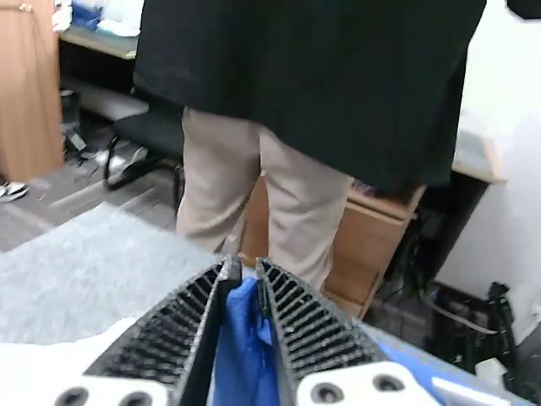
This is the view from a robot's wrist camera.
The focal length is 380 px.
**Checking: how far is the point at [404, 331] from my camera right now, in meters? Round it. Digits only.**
1.39

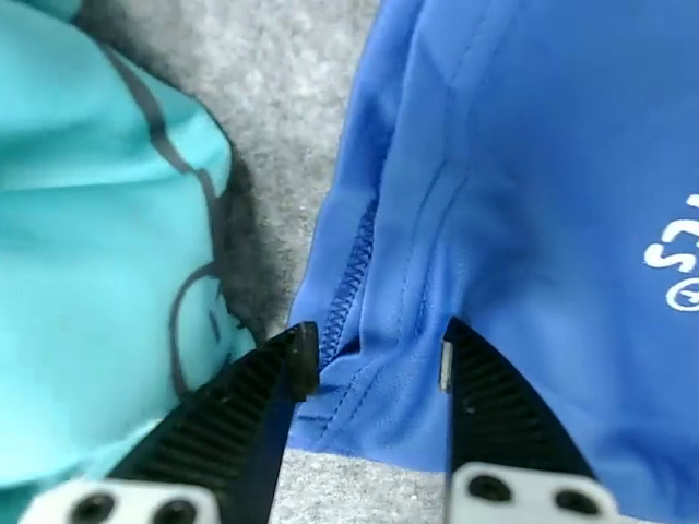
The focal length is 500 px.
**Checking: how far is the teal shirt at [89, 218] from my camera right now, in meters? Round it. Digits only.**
0.09

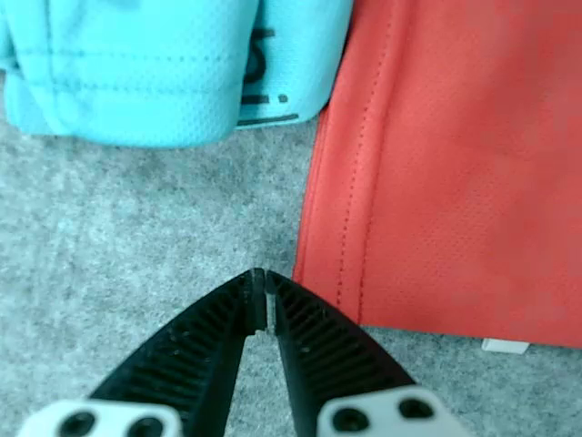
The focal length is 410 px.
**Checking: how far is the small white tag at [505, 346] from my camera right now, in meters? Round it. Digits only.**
0.14

